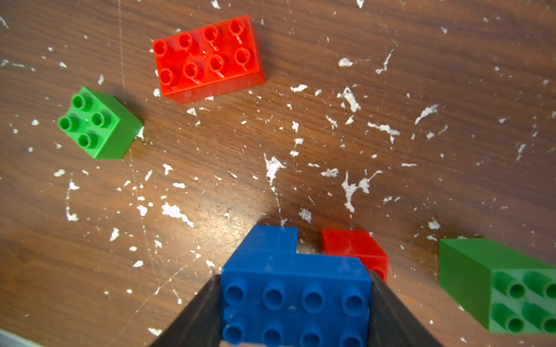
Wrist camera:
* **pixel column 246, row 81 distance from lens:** 12 cm
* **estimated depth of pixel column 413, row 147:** 13 cm
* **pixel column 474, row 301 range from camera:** 10 cm
